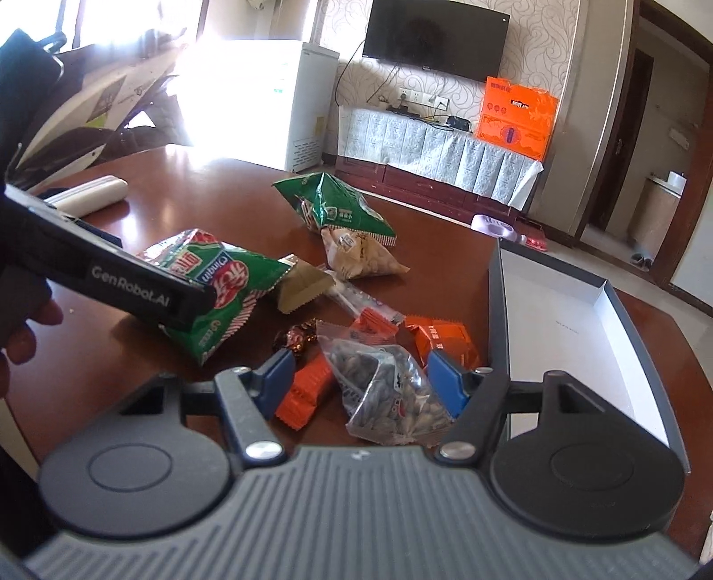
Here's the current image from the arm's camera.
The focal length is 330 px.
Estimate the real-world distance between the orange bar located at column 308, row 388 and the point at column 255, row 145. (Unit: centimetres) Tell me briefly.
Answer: approx 208.6 centimeters
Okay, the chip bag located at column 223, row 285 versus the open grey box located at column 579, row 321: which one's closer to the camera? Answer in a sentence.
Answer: The chip bag is the nearer one.
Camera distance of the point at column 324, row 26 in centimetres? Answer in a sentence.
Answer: The camera is 200.4 centimeters from the point at column 324, row 26.
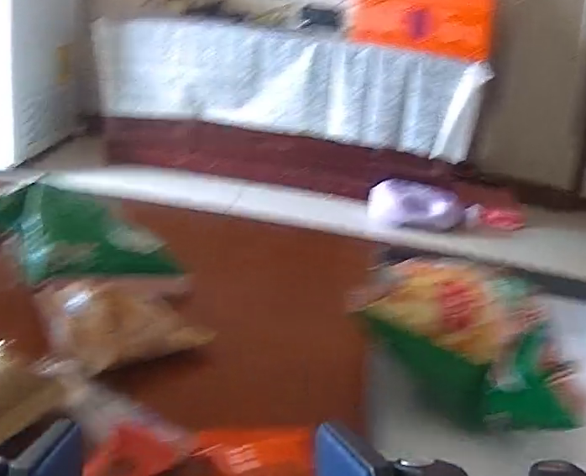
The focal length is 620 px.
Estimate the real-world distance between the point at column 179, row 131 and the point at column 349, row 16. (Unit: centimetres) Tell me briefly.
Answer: approx 76.6 centimeters
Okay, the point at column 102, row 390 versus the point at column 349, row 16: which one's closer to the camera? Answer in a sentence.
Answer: The point at column 102, row 390 is the nearer one.
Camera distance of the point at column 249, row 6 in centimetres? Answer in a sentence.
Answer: The camera is 226.0 centimeters from the point at column 249, row 6.
